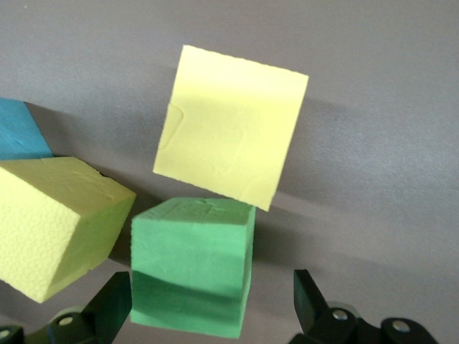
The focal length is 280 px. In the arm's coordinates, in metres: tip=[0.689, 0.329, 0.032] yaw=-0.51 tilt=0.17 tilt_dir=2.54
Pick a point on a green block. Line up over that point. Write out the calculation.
Green block: at (193, 243)
Spot straight below the gripper: (212, 274)
Gap right in the picture: about -0.003 m
Gap up in the picture: about 0.028 m
Picture right, in the arm's axes = (cos(yaw), sin(yaw)) = (cos(-0.51), sin(-0.51)) = (0.873, -0.488)
Picture up, in the arm's axes = (-sin(yaw), cos(yaw)) = (0.488, 0.873)
Move = gap right * picture right + gap up * picture up = -0.003 * (0.873, -0.488) + 0.028 * (0.488, 0.873) = (0.011, 0.026) m
Goal = tip + move = (0.689, 0.329) + (0.011, 0.026) = (0.700, 0.355) m
Distance to move = sqrt(0.011^2 + 0.026^2) = 0.028 m
Lined up before moving (within 0.02 m)? 0.028 >= 0.02, so no
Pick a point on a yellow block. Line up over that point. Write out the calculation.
Yellow block: at (233, 110)
Spot straight below the gripper: (212, 274)
Gap right in the picture: about 0.016 m
Gap up in the picture: about 0.092 m
Picture right, in the arm's axes = (cos(yaw), sin(yaw)) = (cos(-0.51), sin(-0.51)) = (0.873, -0.488)
Picture up, in the arm's axes = (-sin(yaw), cos(yaw)) = (0.488, 0.873)
Move = gap right * picture right + gap up * picture up = 0.016 * (0.873, -0.488) + 0.092 * (0.488, 0.873) = (0.059, 0.073) m
Goal = tip + move = (0.689, 0.329) + (0.059, 0.073) = (0.748, 0.402) m
Distance to move = sqrt(0.059^2 + 0.073^2) = 0.094 m
Lined up before moving (within 0.02 m)? 0.094 >= 0.02, so no
